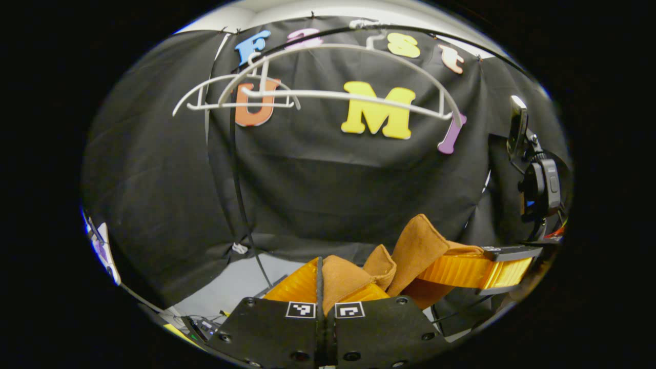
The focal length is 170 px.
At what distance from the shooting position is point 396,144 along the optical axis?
66.9 cm

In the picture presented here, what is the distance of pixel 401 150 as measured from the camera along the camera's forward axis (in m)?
0.672

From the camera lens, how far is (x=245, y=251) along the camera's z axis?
0.912 meters

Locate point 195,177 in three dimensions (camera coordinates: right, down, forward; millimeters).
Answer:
(-721, -65, 672)

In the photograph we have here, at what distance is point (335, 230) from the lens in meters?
0.907

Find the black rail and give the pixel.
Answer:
(435, 33)

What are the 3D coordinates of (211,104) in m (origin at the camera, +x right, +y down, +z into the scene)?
(-0.664, -0.542, 0.642)

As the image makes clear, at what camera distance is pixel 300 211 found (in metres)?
0.864

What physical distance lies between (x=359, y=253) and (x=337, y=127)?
0.817 metres

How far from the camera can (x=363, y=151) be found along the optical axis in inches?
27.93

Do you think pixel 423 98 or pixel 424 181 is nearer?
pixel 423 98

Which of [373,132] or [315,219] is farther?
[315,219]

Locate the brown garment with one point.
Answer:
[354,277]

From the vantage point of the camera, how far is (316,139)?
0.723 metres

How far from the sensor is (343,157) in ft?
2.376

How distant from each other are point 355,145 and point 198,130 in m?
0.838

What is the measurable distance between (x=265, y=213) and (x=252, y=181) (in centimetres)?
23.0

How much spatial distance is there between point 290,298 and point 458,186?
3.032 feet
